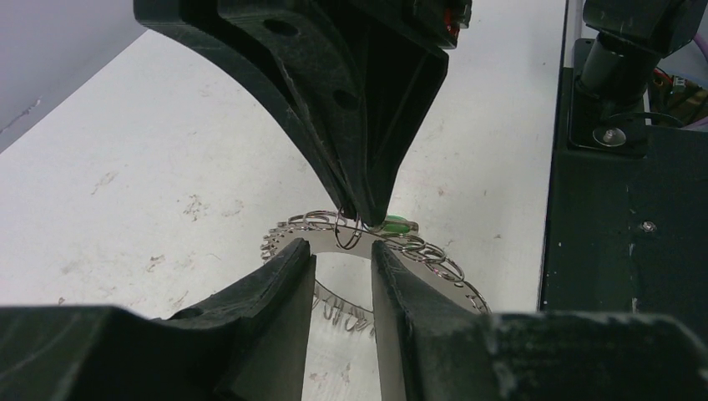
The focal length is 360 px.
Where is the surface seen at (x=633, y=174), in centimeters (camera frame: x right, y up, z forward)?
(27.1, 3.0, 34.4)

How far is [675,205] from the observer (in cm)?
31.9

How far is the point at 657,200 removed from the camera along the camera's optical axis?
0.324 metres

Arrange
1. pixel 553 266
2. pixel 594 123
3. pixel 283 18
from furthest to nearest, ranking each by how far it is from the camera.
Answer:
pixel 594 123
pixel 553 266
pixel 283 18

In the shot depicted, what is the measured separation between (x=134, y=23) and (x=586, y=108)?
0.777m

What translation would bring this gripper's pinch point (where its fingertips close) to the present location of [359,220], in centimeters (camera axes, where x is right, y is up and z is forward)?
(0.9, 0.9, 2.0)

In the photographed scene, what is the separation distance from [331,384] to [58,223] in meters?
0.370

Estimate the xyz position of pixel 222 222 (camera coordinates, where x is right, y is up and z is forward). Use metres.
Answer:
(-0.136, -0.019, 0.380)

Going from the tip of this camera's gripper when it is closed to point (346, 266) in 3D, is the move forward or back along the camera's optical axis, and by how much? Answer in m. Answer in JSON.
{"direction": "forward", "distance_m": 0.181}

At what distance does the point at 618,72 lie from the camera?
1.189 feet

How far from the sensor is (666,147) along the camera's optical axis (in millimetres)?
356

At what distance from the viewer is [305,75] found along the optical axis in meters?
0.100

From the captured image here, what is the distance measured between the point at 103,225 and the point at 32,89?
1.130ft

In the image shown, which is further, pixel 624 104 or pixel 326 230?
pixel 624 104

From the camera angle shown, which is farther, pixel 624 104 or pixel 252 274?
pixel 624 104

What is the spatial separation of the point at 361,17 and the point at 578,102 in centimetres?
40.0

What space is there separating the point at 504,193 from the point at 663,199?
0.136 meters

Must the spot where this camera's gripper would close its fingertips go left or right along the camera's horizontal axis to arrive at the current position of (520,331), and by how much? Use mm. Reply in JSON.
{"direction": "right", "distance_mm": 20}

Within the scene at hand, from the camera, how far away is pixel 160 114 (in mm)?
510

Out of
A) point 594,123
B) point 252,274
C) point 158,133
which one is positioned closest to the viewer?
point 252,274

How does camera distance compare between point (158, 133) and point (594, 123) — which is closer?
point (594, 123)

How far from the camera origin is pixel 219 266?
0.348 metres

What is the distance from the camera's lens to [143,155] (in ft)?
1.514

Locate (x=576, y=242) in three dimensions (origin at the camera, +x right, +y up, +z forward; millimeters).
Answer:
(196, -33, 313)

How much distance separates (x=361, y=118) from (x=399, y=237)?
0.250 feet

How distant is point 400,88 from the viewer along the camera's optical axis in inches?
5.24

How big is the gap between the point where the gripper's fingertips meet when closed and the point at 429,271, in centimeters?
5.0
